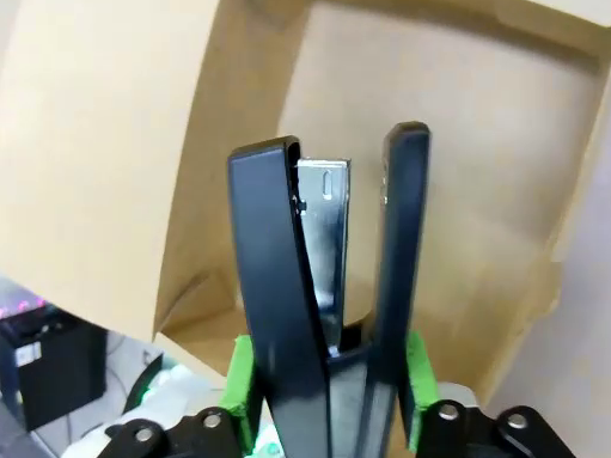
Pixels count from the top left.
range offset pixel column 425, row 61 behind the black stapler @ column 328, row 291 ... 119 mm
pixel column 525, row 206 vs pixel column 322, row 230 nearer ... pixel column 322, row 230
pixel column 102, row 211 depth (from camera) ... 237 mm
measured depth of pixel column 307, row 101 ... 273 mm
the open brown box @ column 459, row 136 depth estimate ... 235 mm
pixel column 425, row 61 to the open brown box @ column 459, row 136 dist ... 49 mm
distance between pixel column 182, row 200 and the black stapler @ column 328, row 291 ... 143 mm
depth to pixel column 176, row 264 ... 249 mm
